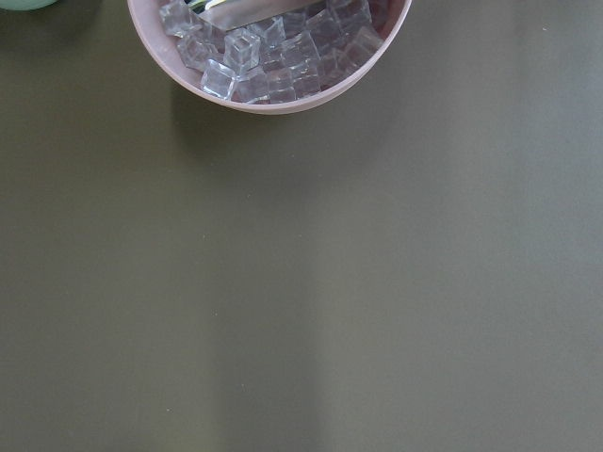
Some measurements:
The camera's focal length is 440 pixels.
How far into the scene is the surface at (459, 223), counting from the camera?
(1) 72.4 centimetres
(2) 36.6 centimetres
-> 2
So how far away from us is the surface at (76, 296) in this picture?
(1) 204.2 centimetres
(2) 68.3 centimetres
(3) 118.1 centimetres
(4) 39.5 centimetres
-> 4
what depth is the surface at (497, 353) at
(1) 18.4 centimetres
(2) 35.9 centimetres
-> 2
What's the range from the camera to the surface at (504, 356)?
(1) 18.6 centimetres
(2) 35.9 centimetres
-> 2
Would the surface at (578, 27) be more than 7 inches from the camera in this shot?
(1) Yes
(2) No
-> 1
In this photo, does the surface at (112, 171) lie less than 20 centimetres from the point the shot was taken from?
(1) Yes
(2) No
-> 2
